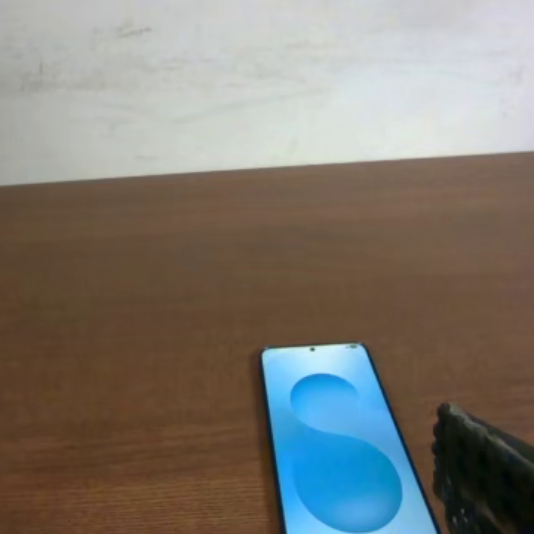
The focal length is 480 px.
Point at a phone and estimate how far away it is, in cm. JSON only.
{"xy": [347, 476], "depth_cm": 26.6}
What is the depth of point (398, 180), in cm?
58.7
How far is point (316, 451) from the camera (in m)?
0.280
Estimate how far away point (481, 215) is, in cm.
50.9
